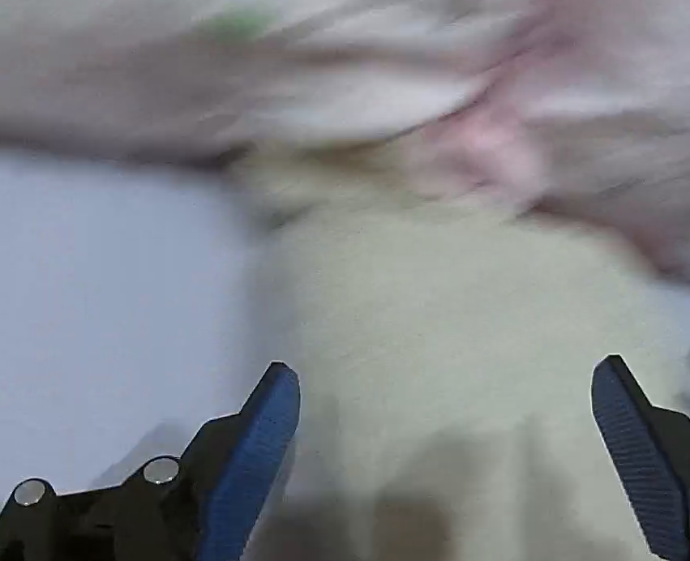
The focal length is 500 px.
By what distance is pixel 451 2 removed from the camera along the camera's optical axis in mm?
170

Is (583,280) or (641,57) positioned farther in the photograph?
(583,280)

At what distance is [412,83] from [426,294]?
9.7 cm

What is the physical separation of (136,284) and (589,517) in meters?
0.244

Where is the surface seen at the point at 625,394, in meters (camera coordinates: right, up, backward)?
(0.056, -0.025, -0.090)

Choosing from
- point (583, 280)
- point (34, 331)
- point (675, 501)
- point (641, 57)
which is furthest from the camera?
point (583, 280)

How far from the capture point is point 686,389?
0.297 meters

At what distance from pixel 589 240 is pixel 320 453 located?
24.6cm

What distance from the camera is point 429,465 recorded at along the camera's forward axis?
200mm

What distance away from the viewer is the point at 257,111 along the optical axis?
17.6 cm

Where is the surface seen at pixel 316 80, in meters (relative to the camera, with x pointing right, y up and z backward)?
(-0.013, 0.073, -0.175)

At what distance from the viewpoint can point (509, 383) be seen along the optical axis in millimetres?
237

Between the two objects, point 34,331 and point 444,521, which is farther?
point 444,521

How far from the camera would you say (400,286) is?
22.9 cm

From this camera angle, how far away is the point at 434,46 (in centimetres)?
18.7

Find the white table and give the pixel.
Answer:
(4,296)

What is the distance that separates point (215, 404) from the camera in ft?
0.565

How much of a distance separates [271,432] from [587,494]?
209 mm
